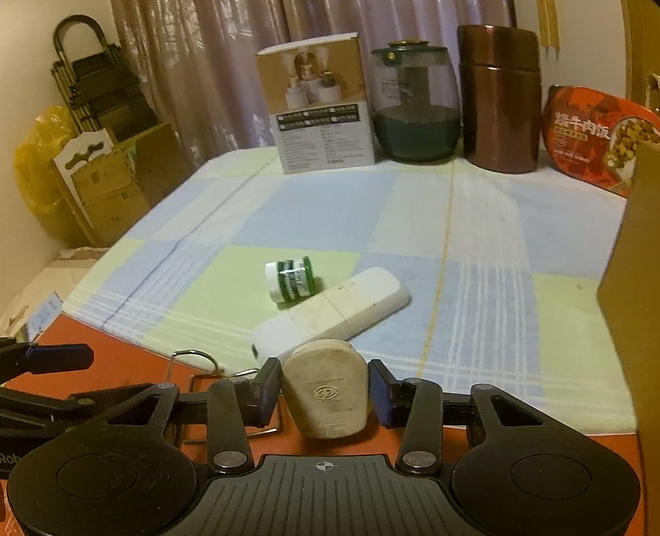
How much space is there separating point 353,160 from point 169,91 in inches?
60.48

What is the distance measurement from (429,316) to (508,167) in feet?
0.888

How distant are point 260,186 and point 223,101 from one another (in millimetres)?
1225

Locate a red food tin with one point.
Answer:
(601,133)

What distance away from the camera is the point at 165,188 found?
1.022 metres

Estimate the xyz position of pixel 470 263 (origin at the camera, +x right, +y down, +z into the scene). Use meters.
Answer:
(0.114, -0.005, 0.247)

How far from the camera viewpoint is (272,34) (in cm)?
110.0

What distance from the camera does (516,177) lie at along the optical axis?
0.350 m

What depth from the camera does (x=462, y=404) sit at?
84 millimetres

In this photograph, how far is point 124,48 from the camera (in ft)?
4.143

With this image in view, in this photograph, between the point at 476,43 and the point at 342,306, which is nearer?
the point at 342,306

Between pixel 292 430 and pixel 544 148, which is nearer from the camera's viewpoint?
pixel 292 430

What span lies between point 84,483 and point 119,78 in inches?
80.19

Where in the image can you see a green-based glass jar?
[416,103]

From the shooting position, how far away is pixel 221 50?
3.905 ft

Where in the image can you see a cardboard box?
(640, 293)

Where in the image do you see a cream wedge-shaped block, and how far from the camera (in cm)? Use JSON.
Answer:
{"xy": [327, 390], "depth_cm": 13.1}

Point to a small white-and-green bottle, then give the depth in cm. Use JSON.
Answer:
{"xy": [292, 278], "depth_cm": 23.2}

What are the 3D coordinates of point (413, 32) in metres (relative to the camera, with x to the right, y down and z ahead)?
(0.315, -0.896, 0.953)

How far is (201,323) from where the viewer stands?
0.247 m

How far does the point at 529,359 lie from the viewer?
0.554ft

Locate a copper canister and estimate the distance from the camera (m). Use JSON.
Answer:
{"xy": [500, 99], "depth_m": 0.317}

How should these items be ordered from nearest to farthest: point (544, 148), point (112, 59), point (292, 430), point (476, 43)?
1. point (292, 430)
2. point (476, 43)
3. point (544, 148)
4. point (112, 59)
